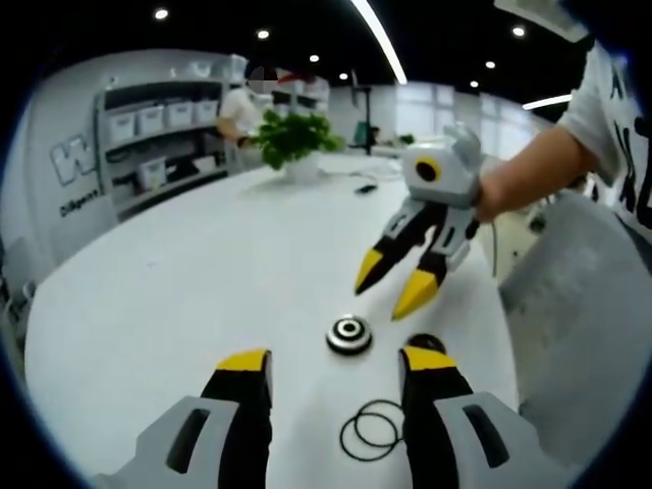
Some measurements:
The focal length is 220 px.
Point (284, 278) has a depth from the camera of 0.30m.
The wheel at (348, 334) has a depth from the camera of 0.19m.
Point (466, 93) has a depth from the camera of 3.33m.
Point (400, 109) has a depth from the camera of 4.17m.
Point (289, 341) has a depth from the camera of 0.20m.
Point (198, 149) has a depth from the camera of 2.27m.
